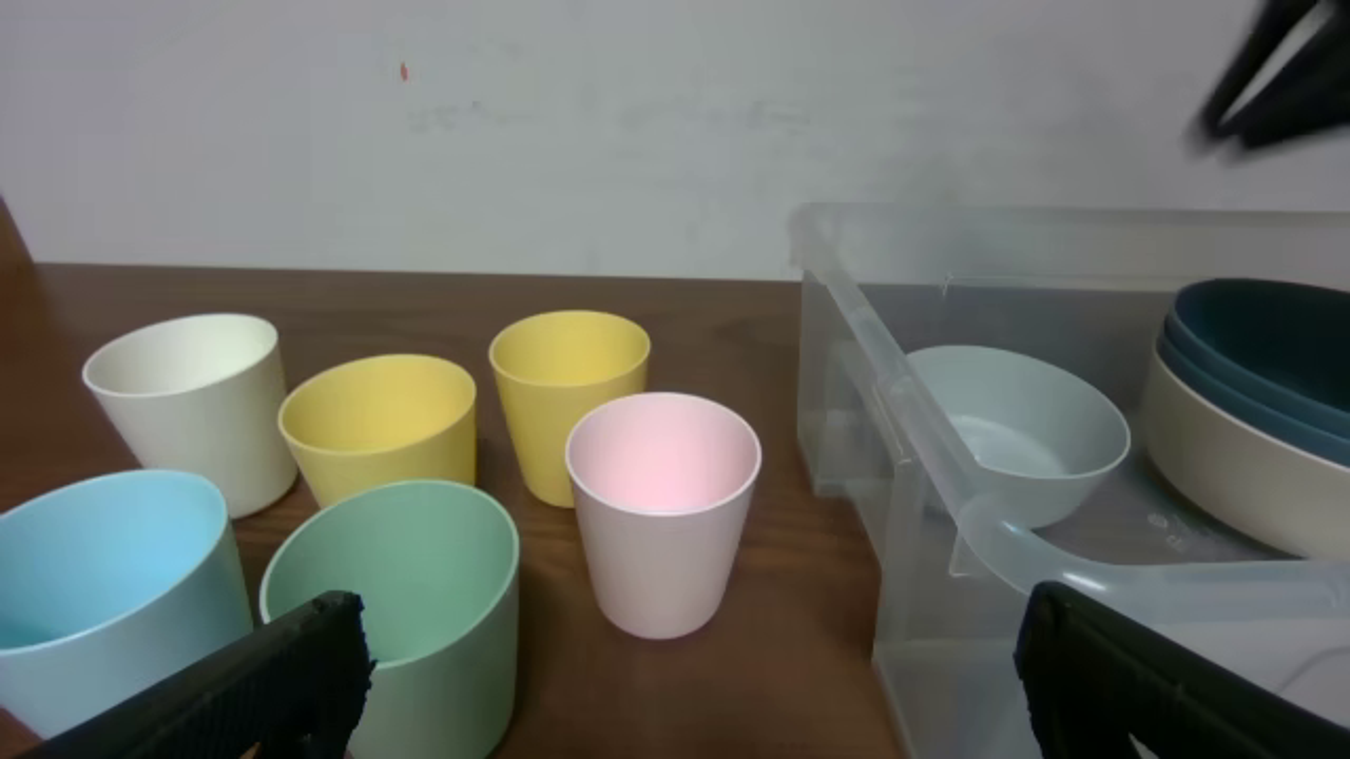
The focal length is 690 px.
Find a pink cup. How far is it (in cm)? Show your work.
Position in the image: (663, 445)
Endpoints: (651, 393), (698, 627)
Size in pixels = √((698 - 651)² + (627 - 393)²) = 239 px
Physical size ≈ 9.9 cm
Distance from the camera = focal length × physical size / size in pixels = 690 × 9.9 / 239 = 28.6 cm
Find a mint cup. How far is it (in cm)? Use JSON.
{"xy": [414, 547], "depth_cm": 25.3}
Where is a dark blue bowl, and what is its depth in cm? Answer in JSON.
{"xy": [1258, 329], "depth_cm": 36.4}
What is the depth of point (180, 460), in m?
0.31
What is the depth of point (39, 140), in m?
0.54
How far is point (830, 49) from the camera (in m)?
0.50
